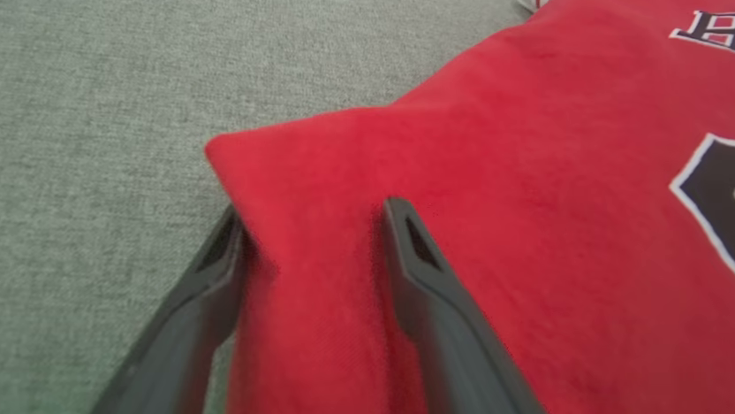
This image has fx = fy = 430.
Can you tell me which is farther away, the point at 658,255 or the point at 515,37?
Looks like the point at 515,37.
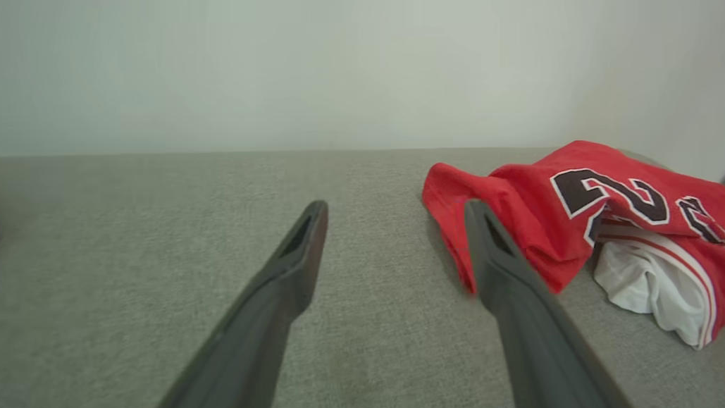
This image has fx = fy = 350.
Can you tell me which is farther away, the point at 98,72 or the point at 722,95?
Looks like the point at 722,95.
